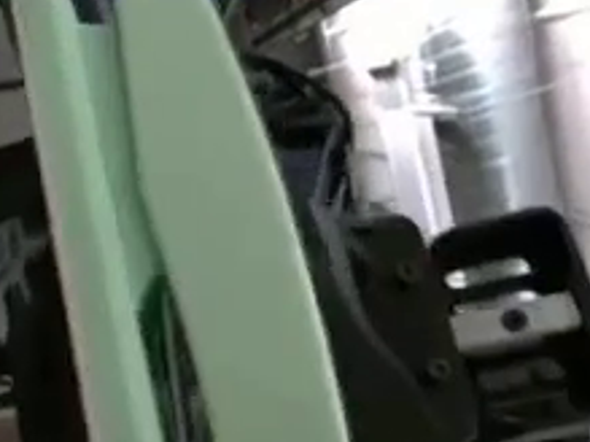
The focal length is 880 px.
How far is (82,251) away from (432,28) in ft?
14.883

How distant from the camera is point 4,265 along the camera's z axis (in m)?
1.080

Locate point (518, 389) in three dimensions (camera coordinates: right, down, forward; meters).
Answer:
(0.053, 0.042, 0.220)

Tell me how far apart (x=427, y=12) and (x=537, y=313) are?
14.584 ft

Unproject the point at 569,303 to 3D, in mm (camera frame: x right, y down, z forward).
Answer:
(65, 21, 223)

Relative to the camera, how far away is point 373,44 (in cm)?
460.0

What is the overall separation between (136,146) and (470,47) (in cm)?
450.2

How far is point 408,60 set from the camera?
14.981 ft

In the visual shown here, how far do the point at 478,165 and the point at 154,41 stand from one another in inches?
177.30

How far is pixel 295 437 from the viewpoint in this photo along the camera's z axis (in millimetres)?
119

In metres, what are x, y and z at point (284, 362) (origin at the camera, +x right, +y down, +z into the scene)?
(-0.002, 0.020, 0.123)

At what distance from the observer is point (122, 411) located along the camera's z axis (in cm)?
11.6

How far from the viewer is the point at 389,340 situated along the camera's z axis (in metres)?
0.204

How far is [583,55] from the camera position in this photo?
4.085 m

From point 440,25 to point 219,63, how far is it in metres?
4.511

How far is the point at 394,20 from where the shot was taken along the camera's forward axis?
14.976ft

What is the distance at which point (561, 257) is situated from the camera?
9.04 inches

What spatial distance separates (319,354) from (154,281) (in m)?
0.026
